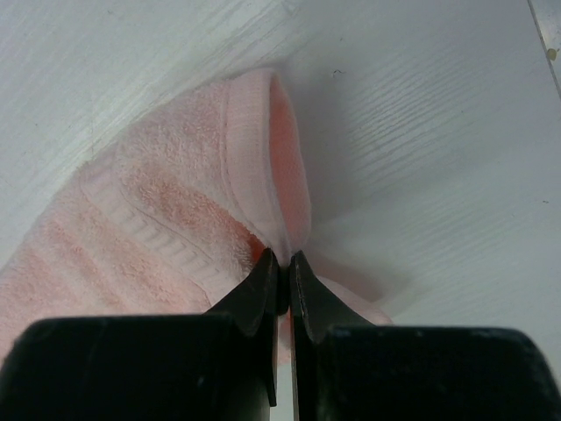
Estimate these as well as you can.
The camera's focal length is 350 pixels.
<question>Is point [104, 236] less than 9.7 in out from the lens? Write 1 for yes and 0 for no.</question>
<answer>1</answer>
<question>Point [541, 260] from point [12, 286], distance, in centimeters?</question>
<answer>27.1 cm.</answer>
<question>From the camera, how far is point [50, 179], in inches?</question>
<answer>6.3 in.</answer>
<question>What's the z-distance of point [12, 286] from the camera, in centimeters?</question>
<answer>18.6 cm.</answer>
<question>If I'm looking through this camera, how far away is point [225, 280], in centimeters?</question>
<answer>15.4 cm.</answer>
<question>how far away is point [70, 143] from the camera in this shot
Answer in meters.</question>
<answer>0.149 m.</answer>
